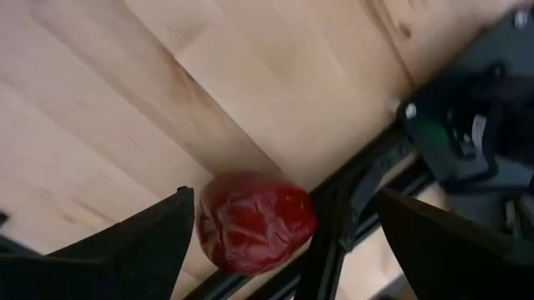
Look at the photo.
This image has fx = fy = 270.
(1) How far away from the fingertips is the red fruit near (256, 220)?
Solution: ~79 millimeters
